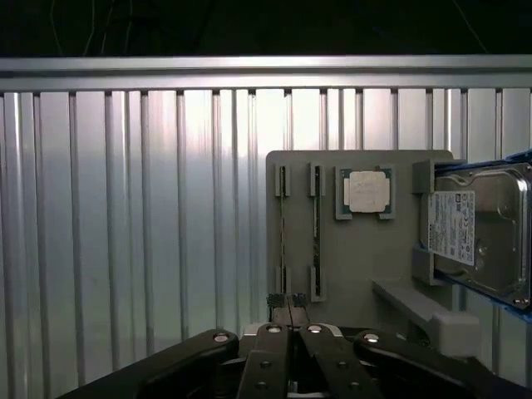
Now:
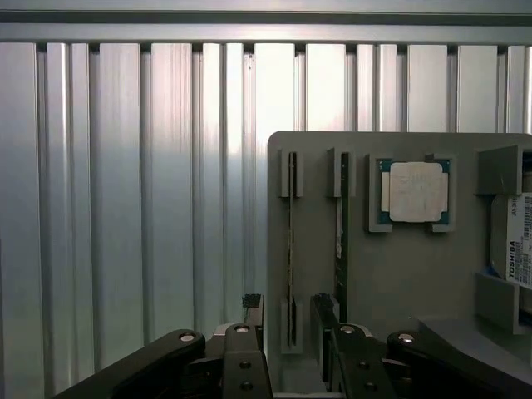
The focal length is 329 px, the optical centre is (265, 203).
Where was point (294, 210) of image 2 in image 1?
[284, 205]
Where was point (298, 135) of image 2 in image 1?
[286, 153]
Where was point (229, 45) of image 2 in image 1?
[238, 90]
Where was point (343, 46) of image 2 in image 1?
[318, 90]
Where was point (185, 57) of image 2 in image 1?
[208, 99]
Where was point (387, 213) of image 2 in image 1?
[348, 206]
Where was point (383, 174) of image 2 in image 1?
[345, 179]
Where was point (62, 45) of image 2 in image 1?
[122, 92]
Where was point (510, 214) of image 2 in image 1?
[429, 205]
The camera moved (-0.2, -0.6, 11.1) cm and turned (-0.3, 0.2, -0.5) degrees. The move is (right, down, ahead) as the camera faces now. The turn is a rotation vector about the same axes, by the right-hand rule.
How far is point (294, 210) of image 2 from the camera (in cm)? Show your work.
Same point in image 1: (284, 205)
Lens distortion: small
With the camera's turn undone = (284, 205) rotated by (0.3, -0.2, 0.5) degrees = (283, 203)
Parallax in x = 283 - 294 = -11 px
Pixels from centre = 283 - 265 = 18 px
Depth = (focal length * move right - pixels from centre * move ahead) / parallax = (329 * (-0.2) - 18 * 11.1) / (-11) = (-65.8 - 199.8) / (-11) = -265.6 / (-11) = 24.1 cm
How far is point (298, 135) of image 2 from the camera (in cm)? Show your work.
Same point in image 1: (286, 153)
Lens distortion: small
With the camera's turn undone = (286, 153) rotated by (0.3, -0.2, 0.5) degrees = (285, 151)
Parallax in y = 151 - 135 = 16 px
Pixels from centre = 151 - 203 = -52 px
Depth = (focal length * move down - pixels from centre * move ahead) / parallax = (329 * (-0.6) - (-52) * 11.1) / 16 = (-197.4 - (-577.2)) / 16 = 379.8 / 16 = 23.7 cm
